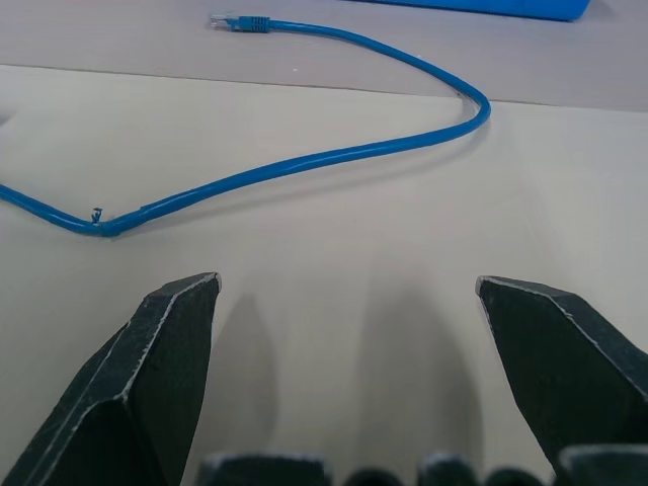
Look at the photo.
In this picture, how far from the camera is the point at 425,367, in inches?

4.1 in

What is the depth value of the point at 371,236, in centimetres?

13.4 cm

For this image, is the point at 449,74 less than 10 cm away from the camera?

no

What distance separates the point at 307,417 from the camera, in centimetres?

9.7 cm

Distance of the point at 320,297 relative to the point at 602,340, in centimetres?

7.2 cm

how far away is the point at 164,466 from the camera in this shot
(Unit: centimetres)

6.3 cm

